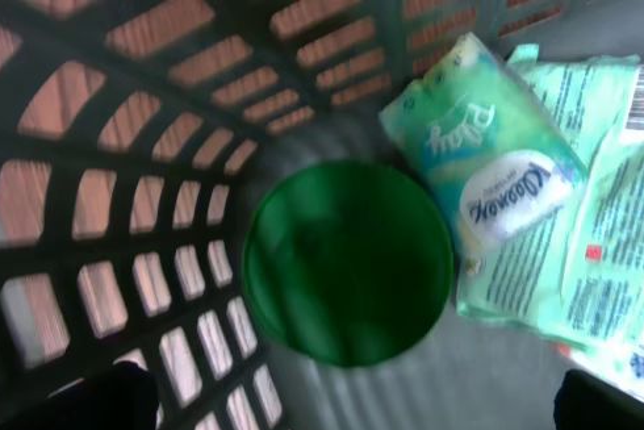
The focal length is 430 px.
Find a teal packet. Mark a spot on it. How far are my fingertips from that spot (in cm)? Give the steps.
Where the fingertips would meet: at (347, 389), depth ≈ 9.5 cm
Teal packet: at (567, 283), depth ≈ 16.2 cm
Forward = object depth - fingertip depth = 16.2 - 9.5 = 6.7 cm
Right of the fingertips ≈ 8.3 cm
Down from the fingertips ≈ -1.6 cm
Straight-line distance = √(forward² + right² + down²) = √(6.7² + 8.3² + (-1.6)²) = 10.8 cm
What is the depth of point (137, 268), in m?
0.151
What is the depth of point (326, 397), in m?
0.222
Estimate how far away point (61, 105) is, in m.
0.107
